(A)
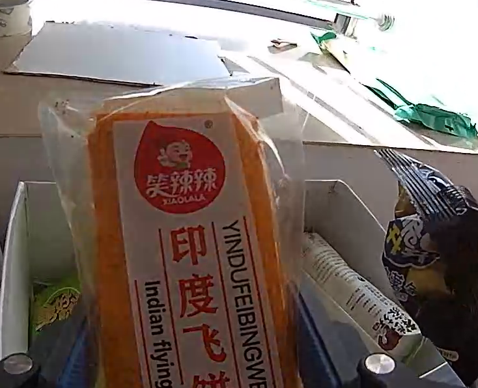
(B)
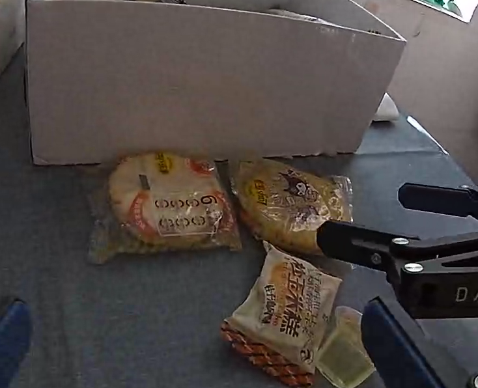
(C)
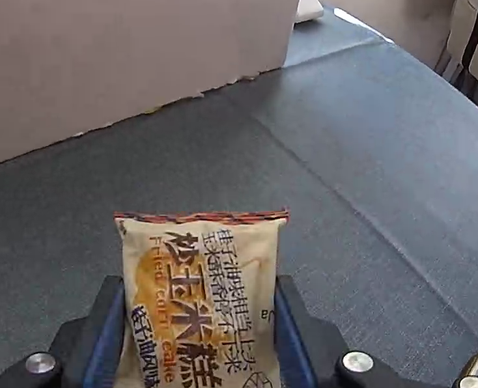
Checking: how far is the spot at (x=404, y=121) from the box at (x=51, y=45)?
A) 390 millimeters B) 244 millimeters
B
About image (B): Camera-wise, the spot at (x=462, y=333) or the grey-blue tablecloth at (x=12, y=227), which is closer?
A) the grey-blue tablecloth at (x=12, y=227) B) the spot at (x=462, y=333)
A
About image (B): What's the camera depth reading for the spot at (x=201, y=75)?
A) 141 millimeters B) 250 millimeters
B
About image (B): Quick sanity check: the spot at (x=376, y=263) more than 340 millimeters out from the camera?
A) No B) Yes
A
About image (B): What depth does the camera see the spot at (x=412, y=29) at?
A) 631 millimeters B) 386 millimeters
A
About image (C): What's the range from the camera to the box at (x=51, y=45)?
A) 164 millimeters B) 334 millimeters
A
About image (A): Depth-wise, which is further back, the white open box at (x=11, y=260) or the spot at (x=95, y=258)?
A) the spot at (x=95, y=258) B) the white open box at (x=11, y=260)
B
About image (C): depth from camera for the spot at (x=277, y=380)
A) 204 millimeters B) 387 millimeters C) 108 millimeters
C
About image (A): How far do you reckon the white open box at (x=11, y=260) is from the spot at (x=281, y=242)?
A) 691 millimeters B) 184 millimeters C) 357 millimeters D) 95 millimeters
B
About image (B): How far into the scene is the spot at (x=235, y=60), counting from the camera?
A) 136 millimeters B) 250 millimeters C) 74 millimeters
B
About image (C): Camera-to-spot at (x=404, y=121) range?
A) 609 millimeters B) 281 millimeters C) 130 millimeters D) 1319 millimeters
B
